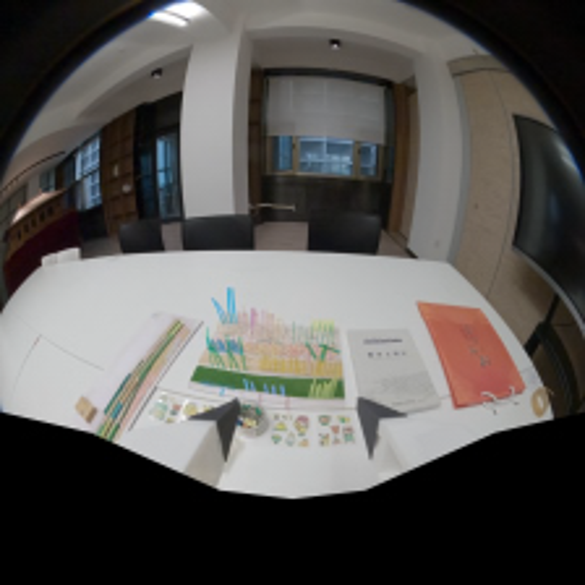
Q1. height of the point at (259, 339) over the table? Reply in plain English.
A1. It's 17mm up.

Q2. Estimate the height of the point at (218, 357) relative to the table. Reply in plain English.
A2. It's 16mm up.

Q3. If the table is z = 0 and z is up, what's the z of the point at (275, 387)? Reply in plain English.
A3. Its height is 0mm.

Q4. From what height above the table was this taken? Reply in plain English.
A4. The camera is at 370mm.

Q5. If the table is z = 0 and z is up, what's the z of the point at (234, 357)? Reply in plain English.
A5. Its height is 17mm.

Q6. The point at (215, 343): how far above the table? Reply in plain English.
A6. It's 36mm up.

